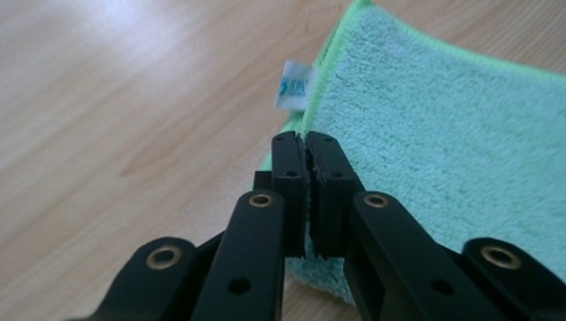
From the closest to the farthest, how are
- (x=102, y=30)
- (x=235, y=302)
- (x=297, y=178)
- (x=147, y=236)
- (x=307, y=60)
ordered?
(x=235, y=302), (x=297, y=178), (x=147, y=236), (x=307, y=60), (x=102, y=30)

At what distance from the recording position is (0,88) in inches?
6.47

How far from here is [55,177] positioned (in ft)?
0.454

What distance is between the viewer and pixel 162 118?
14.9 centimetres

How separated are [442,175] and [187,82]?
5.26 inches

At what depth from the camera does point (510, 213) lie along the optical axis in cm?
10.6

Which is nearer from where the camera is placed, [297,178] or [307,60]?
[297,178]

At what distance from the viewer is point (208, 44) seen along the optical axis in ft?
0.557

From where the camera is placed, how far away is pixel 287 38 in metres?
0.168

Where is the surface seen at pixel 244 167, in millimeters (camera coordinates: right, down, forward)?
(-18, 3, 135)

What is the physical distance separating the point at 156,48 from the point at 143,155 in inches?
2.79

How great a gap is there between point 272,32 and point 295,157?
0.106 m

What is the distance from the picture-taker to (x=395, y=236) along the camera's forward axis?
2.53 inches

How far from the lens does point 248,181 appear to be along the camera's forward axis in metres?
0.132

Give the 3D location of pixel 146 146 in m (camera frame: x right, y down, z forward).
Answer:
(-0.068, -0.007, 0.143)

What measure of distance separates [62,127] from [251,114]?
0.328 ft

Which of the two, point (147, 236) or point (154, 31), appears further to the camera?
point (154, 31)

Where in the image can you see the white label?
[295,83]
